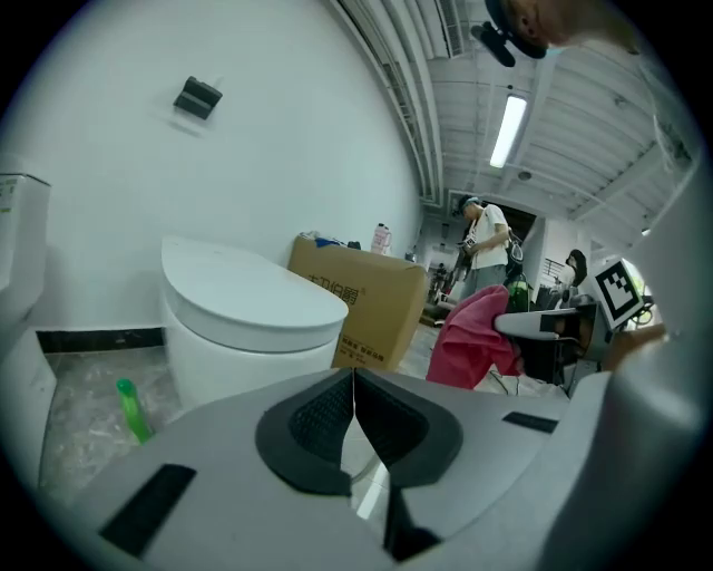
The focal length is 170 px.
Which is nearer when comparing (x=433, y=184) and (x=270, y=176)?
(x=270, y=176)

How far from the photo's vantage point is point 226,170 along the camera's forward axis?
525mm

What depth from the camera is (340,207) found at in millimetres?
1243

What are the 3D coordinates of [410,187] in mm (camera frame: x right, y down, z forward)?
(932, -1626, 2438)

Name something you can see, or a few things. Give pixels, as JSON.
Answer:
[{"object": "cloth", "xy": [474, 334]}]

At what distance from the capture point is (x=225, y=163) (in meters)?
0.508

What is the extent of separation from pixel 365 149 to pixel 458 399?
172.0cm

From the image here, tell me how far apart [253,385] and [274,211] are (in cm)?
87.7

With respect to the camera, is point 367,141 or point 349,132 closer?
point 349,132

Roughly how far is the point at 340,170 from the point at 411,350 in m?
1.581

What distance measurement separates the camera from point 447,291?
9.665 feet

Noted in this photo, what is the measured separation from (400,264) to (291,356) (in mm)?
600

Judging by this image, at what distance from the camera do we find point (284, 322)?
18.1cm

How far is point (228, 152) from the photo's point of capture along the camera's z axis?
0.495 metres

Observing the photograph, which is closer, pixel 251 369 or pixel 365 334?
pixel 251 369

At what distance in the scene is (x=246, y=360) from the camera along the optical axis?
164mm

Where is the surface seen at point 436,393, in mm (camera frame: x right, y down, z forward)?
(41, 53, 71)

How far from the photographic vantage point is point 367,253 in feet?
2.503
